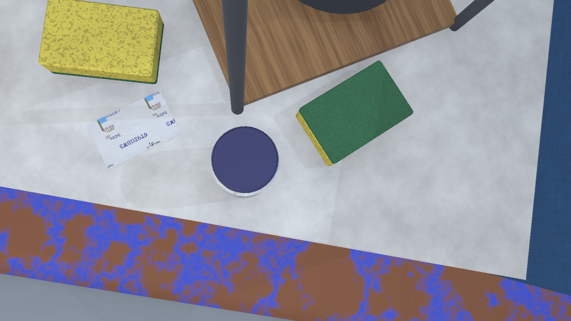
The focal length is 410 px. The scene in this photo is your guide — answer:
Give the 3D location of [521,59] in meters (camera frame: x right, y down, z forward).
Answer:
(0.294, -0.126, 0.504)

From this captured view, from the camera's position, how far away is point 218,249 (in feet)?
3.78

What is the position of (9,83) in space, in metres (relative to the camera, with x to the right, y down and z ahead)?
(-0.295, -0.082, 0.433)

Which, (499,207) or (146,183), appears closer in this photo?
(146,183)

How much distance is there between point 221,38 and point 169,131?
11.9 cm

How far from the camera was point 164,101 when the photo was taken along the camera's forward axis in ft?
1.47

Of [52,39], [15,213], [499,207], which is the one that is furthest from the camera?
[15,213]

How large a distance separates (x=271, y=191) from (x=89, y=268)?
0.88 meters

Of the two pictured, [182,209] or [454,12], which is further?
[454,12]

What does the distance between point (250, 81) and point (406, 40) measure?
0.19m

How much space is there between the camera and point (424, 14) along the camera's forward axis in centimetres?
48.2

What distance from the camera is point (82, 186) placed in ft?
1.41

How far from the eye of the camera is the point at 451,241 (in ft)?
1.54

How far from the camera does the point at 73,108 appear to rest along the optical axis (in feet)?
1.44

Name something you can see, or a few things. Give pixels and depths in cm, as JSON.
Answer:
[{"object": "card", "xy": [133, 129], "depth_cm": 44.2}, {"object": "jar", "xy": [244, 162], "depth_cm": 33.2}, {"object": "sponge", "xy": [354, 113], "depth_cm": 43.8}]

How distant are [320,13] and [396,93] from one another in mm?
127

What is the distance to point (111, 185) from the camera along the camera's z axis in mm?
433

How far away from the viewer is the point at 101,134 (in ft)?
1.44
